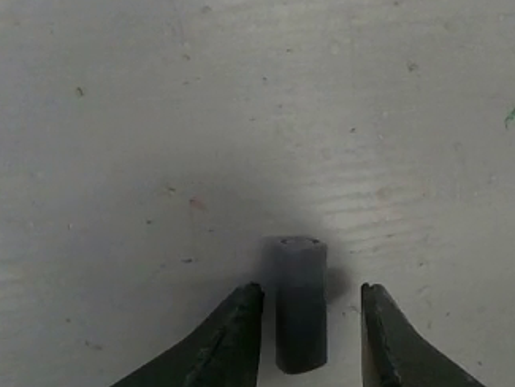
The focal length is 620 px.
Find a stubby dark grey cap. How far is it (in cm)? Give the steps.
Position in the image: (300, 310)
Endpoints: (301, 237), (301, 373)
Span in the image = 373 − 237 = 136 px
True span ≈ 3.3 cm
Depth = focal length × true span ÷ span in the image = 620 × 3.3 ÷ 136 = 15.0 cm
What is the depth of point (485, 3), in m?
0.152
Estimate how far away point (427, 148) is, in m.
0.157
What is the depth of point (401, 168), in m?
0.156
